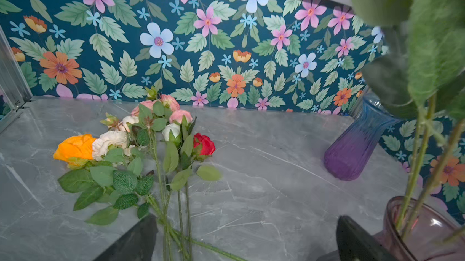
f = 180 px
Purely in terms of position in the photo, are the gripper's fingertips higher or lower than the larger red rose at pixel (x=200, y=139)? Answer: lower
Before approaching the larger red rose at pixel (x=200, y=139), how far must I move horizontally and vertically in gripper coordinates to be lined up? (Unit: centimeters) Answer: left 11.9 centimeters; down 15.4 centimeters
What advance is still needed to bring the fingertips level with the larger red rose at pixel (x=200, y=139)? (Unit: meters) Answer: 0.321 meters
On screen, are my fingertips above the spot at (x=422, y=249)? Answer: yes
